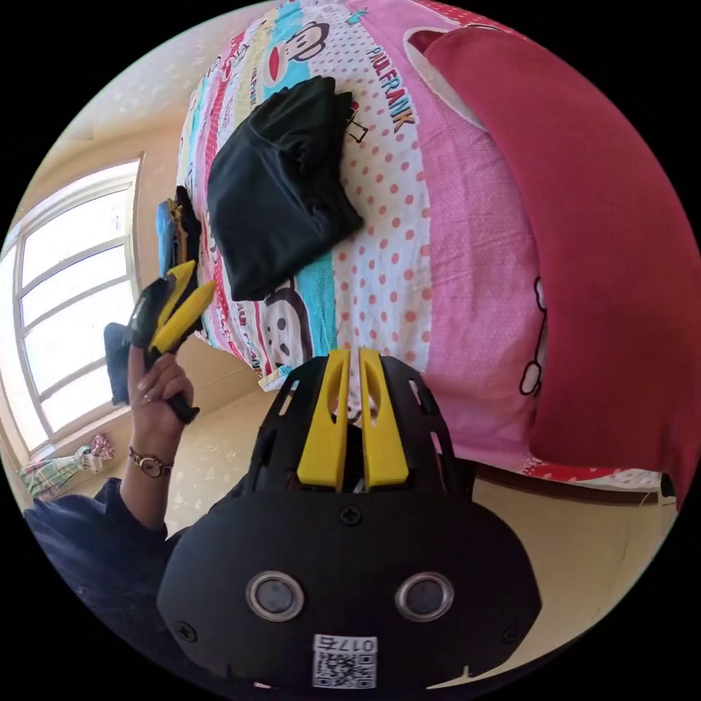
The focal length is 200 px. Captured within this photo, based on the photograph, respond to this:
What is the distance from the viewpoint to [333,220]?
0.169m

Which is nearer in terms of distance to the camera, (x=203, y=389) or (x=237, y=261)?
(x=237, y=261)

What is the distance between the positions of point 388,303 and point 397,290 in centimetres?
1.4

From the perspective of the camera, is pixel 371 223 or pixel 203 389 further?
pixel 203 389

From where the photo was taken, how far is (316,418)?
0.078 metres

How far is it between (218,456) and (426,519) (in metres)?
1.455

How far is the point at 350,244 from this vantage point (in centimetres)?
18.8

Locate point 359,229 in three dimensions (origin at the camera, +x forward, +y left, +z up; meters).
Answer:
(0.176, -0.008, 0.124)

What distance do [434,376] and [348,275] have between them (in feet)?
0.426

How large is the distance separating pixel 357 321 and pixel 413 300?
69 mm

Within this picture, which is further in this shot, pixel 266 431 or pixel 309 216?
pixel 309 216

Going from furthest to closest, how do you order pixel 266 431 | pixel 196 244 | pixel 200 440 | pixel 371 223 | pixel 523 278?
pixel 200 440 > pixel 196 244 > pixel 371 223 > pixel 523 278 > pixel 266 431

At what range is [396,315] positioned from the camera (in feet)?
0.561

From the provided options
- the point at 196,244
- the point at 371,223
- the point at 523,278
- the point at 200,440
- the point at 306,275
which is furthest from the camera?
the point at 200,440

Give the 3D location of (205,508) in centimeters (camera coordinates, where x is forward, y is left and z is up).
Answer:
(72.5, 75.2, -77.2)

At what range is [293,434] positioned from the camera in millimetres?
72

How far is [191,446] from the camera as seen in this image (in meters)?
1.122

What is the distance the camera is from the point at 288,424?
0.075 m

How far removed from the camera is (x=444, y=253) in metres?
0.128

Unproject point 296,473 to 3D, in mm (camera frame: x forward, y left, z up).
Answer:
(62, 18, -39)

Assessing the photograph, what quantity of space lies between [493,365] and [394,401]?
9.5cm

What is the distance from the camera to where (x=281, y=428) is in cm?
7.3

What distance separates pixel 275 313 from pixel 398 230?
22.4 cm
